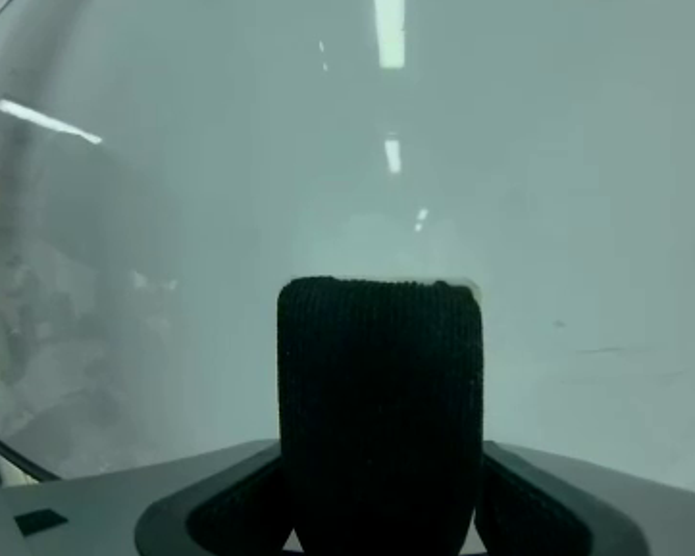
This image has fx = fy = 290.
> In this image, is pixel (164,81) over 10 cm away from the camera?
yep
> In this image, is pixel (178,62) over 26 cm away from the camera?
nope
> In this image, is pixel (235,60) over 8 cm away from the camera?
yep
